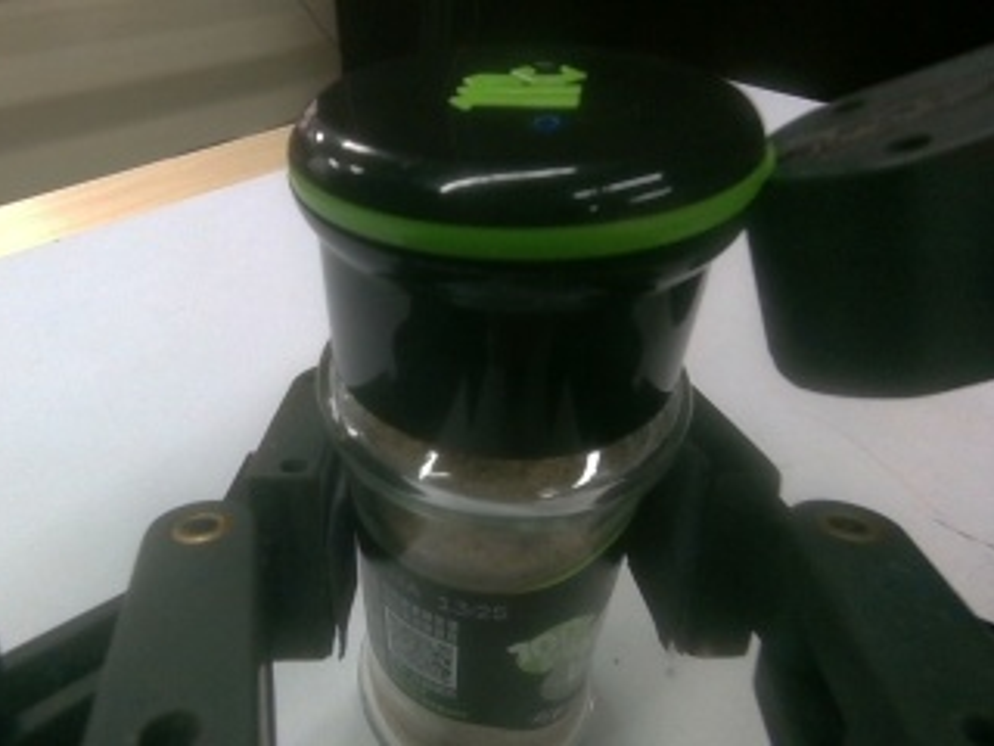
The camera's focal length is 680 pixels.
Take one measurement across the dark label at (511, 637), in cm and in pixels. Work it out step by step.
Real span ≈ 2.7 cm
Edges: (371, 629), (591, 643)
Span in pixels = √((591 − 371)² + (643 − 629)²) = 220 px
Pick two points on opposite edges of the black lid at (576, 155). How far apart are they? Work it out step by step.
Real span ≈ 3.5 cm
Edges: (290, 155), (768, 155)
Span in pixels = 768 − 290 = 478 px
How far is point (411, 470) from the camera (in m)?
0.06
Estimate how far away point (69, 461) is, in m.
0.17
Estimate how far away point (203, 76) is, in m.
1.35
